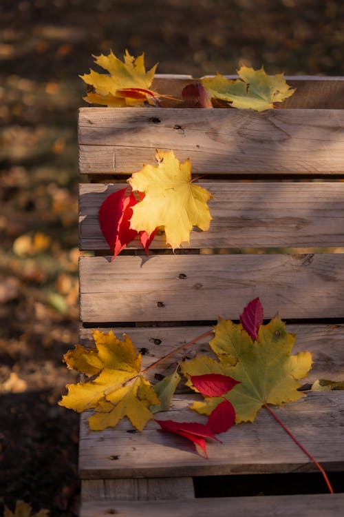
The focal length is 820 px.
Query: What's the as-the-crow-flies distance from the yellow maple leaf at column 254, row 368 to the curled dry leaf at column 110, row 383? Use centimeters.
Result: Roughly 19.4cm.
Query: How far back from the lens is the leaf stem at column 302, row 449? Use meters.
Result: Roughly 1.052m.
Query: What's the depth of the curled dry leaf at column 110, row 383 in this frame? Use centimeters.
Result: Roughly 110.4cm.
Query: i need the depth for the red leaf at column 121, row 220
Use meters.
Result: Roughly 1.172m.
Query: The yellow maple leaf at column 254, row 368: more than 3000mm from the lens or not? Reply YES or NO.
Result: NO.
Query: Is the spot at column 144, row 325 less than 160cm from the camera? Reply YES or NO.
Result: YES.
